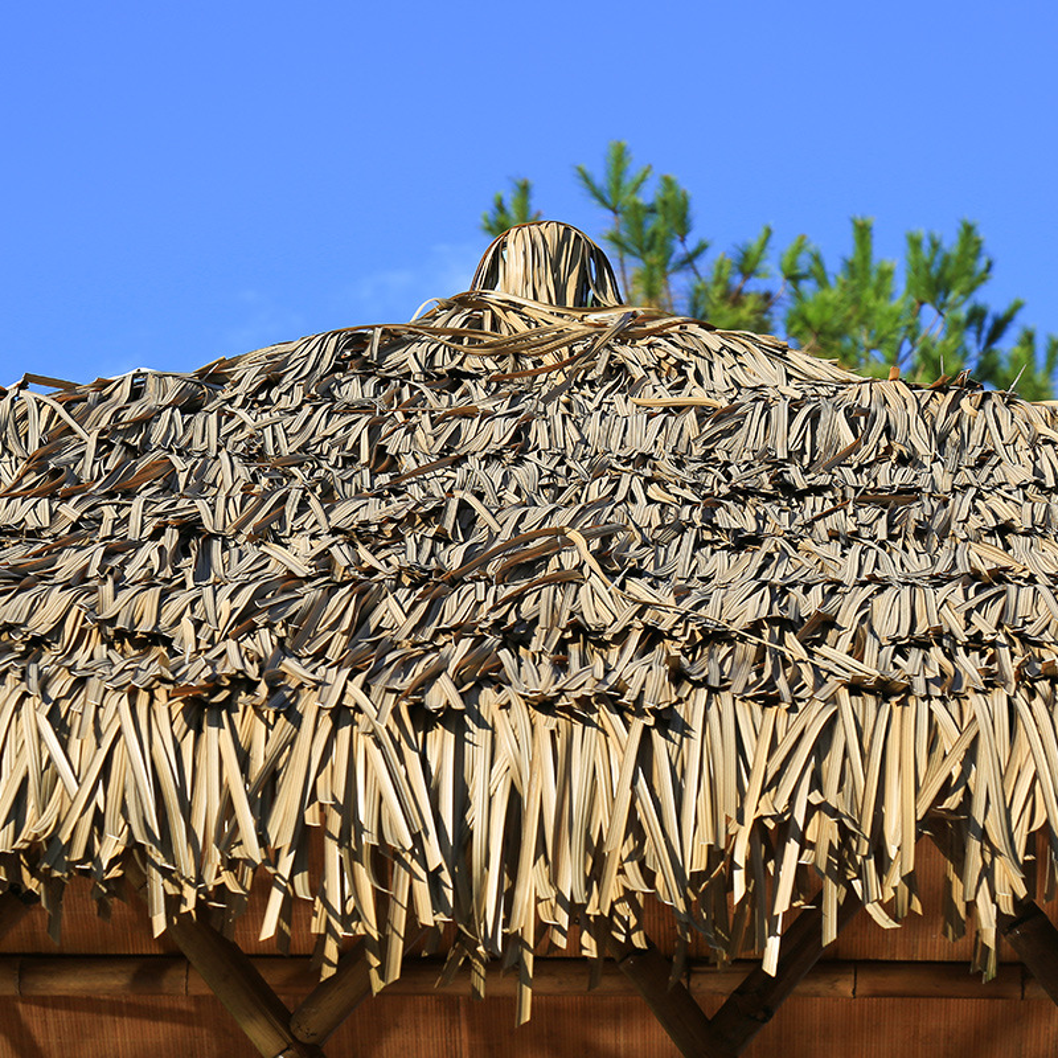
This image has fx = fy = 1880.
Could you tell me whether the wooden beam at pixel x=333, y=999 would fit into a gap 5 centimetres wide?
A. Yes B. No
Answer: B.
